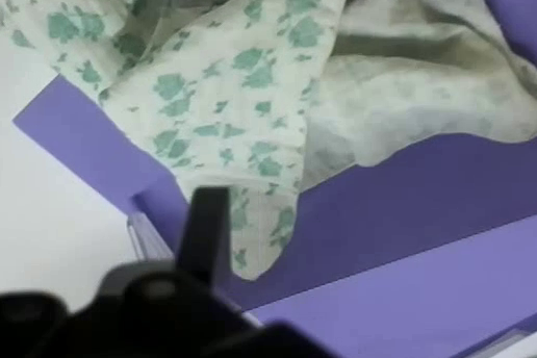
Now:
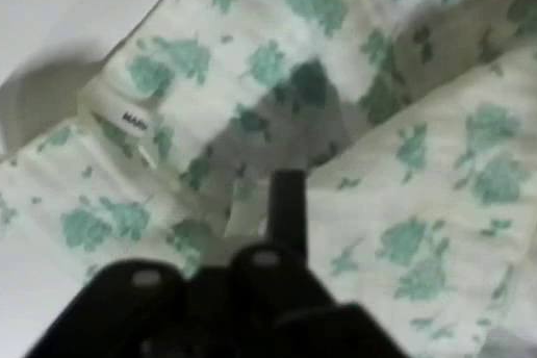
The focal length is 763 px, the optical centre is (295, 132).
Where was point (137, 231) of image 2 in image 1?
[95, 35]
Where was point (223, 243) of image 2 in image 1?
[153, 44]
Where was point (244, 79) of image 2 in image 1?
out of view
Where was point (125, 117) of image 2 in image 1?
out of view
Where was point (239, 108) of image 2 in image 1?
out of view
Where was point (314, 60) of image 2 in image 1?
out of view
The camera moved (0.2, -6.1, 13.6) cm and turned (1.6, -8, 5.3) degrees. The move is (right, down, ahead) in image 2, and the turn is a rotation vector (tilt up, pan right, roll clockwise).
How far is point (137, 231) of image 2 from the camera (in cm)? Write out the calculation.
In image 1: (95, 35)
Lens distortion: small
Corrected for the turn = (95, 35) rotated by (-1.6, 8, -5.3) degrees = (199, 72)
Parallax in y = 72 - 231 = -159 px
Pixels from centre = 72 - 132 = -60 px
Depth = (focal length × move down - pixels from centre × move ahead) / parallax = (763 × (-6.1) - (-60) × 13.6) / (-159) = (-4654.3 - (-816)) / (-159) = -3838.3 / (-159) = 24.1 cm
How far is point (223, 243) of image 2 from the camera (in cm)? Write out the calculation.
In image 1: (153, 44)
Lens distortion: small
Corrected for the turn = (153, 44) rotated by (-1.6, 8, -5.3) degrees = (255, 75)
Parallax in y = 75 - 243 = -168 px
Pixels from centre = 75 - 132 = -57 px
Depth = (focal length × move down - pixels from centre × move ahead) / parallax = (763 × (-6.1) - (-57) × 13.6) / (-168) = (-4654.3 - (-775.2)) / (-168) = -3879.1 / (-168) = 23.1 cm
